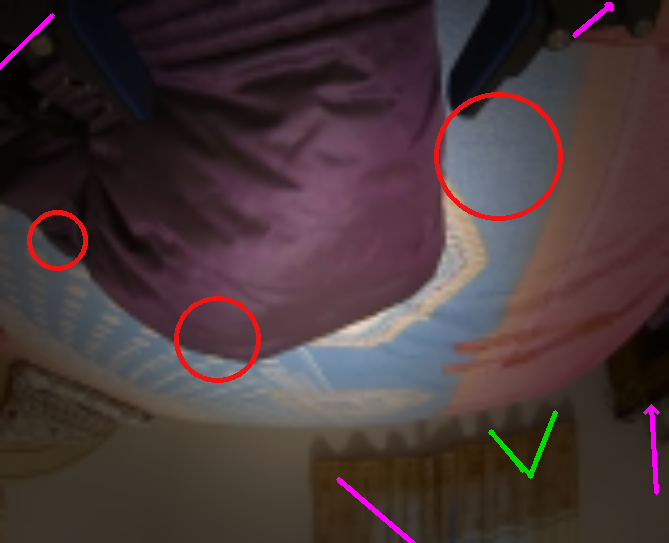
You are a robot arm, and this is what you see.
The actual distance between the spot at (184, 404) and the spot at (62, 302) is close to 68 centimetres.
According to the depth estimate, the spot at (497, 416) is 175 centimetres from the camera.
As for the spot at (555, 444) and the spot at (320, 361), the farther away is the spot at (555, 444).
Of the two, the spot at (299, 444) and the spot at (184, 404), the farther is the spot at (299, 444).
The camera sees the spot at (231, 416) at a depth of 110 centimetres.
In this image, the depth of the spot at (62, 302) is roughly 40 centimetres.
